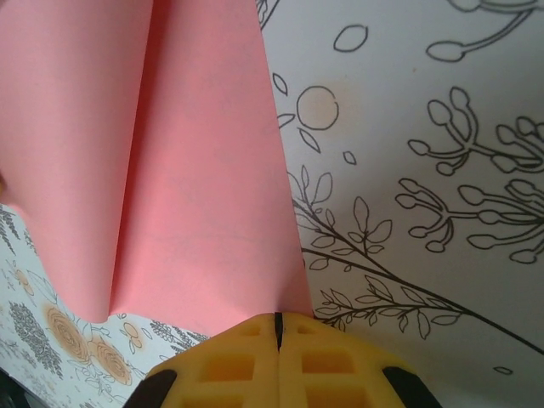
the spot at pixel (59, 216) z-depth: 4 in
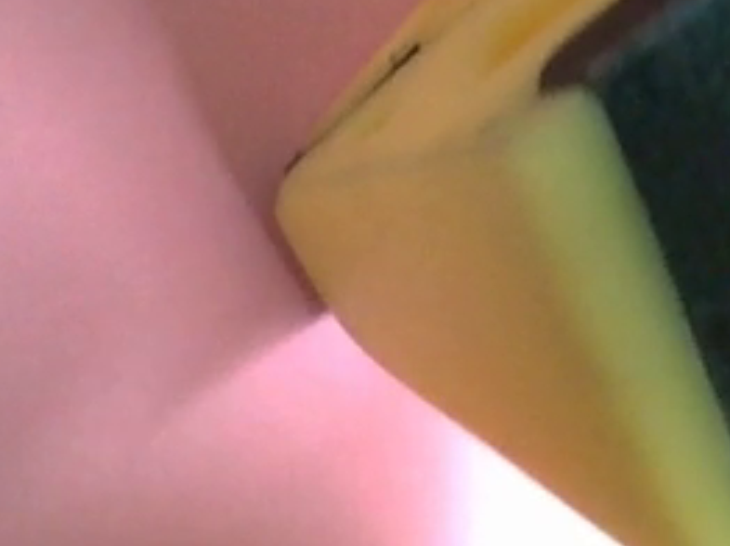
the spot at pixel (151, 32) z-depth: 3 in
